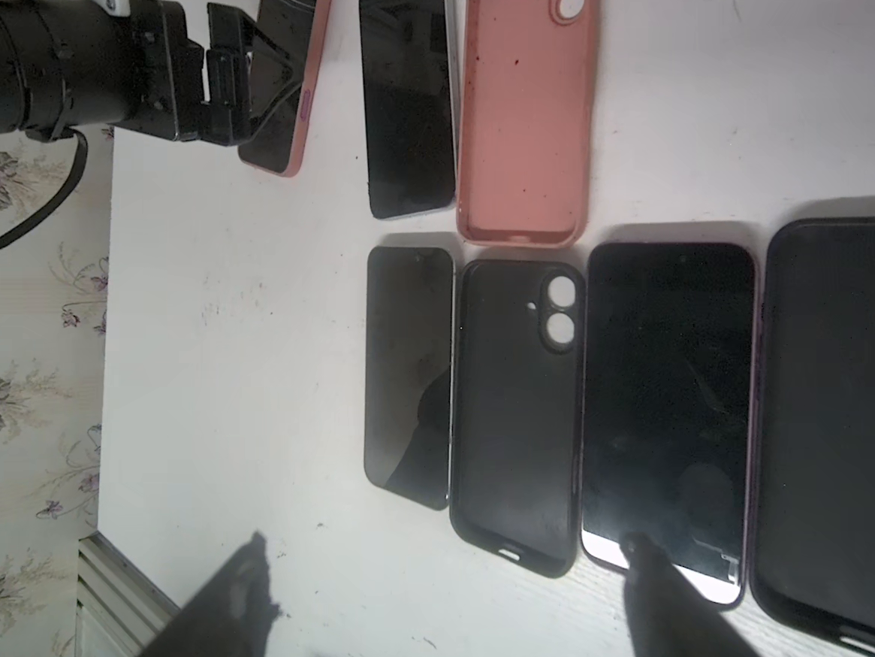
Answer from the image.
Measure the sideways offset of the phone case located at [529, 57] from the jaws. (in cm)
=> right 4.8
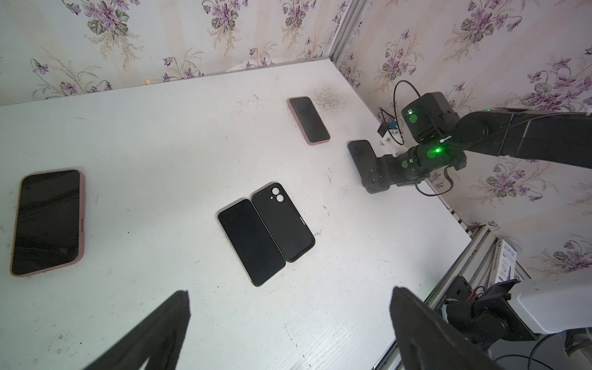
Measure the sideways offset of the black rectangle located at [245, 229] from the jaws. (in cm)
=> left 9.0
